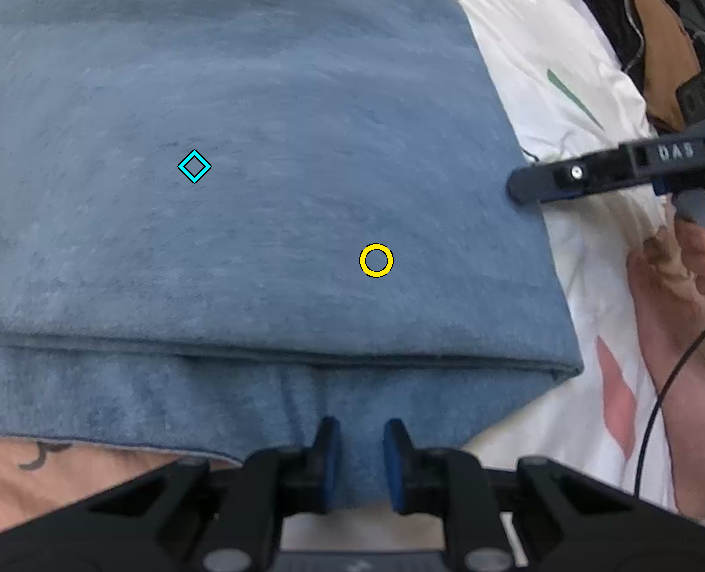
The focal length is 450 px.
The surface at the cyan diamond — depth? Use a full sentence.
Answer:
The surface at the cyan diamond appears at a camera distance of 0.16 m.
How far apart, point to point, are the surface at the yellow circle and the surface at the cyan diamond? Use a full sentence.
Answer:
The straight-line distance between the surface at the yellow circle and the surface at the cyan diamond is 0.08 m.
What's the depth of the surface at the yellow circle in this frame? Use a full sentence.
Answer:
Along the camera's viewing axis, the surface at the yellow circle is 0.17 m out.
